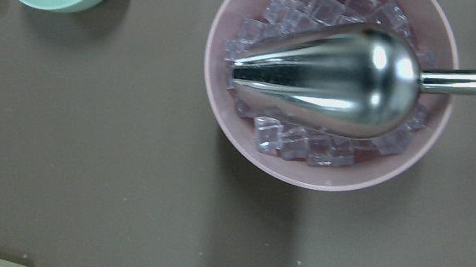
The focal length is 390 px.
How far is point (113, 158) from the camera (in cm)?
42.0
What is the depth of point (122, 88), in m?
0.432
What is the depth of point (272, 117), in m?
0.336
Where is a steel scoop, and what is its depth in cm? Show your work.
Pixel: (351, 81)
Opposite edges: (370, 24), (391, 129)
Size in pixels = sqrt((391 - 370)^2 + (129 - 24)^2) = 107 px
True size: about 8.2 cm
Distance = focal length * true size / size in pixels = 390 * 8.2 / 107 = 29.9 cm
